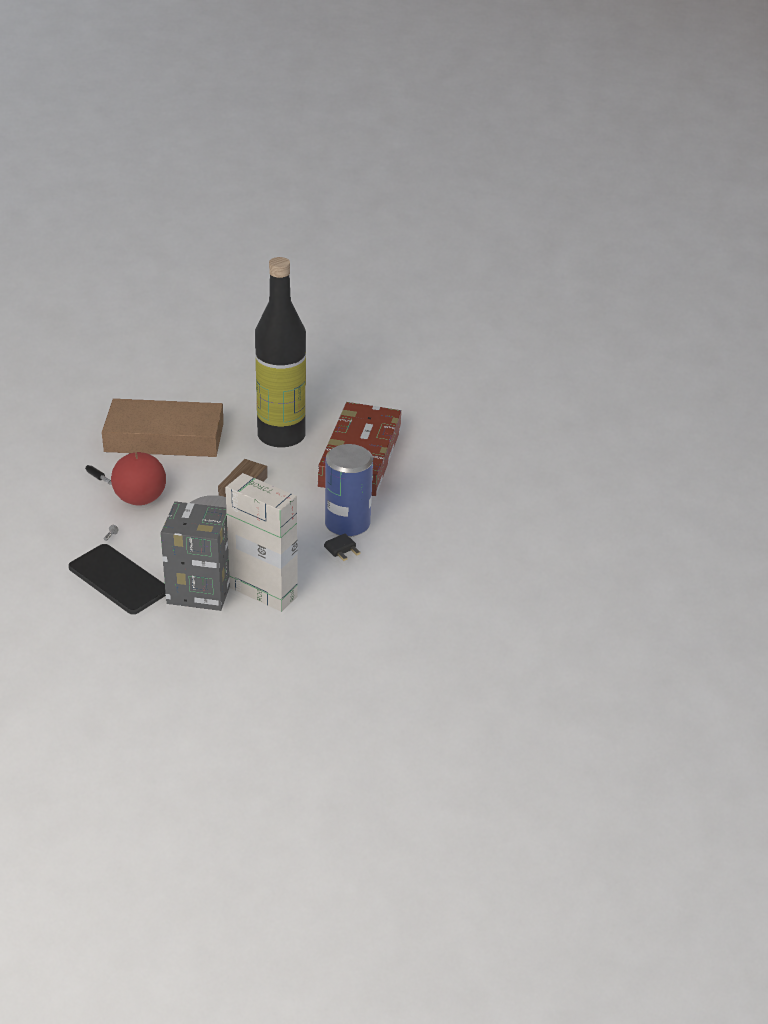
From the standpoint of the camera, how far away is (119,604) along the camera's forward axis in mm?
1744

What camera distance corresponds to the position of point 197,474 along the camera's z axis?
1985 mm

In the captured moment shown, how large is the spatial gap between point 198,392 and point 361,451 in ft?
1.430

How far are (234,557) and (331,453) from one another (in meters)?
0.209

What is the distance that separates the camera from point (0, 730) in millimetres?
1572

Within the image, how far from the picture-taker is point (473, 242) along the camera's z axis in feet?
8.601

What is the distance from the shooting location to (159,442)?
2006 millimetres

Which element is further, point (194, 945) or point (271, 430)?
point (271, 430)

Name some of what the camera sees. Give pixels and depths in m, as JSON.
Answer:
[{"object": "bottle", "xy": [280, 364], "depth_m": 1.954}, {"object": "can", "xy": [348, 490], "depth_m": 1.826}]

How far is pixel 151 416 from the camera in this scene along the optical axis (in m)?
2.033

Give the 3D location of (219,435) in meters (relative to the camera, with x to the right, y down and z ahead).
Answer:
(-0.256, -0.119, 2.046)

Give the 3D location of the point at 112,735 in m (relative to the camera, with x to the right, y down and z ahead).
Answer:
(-0.325, 0.268, 1.573)

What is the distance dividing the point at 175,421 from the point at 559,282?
2.840 ft

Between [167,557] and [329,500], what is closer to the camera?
[167,557]

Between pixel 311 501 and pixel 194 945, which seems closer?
pixel 194 945

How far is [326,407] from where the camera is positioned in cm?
214.0

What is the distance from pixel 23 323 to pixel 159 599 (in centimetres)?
78.3

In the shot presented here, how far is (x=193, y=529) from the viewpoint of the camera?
168.7cm
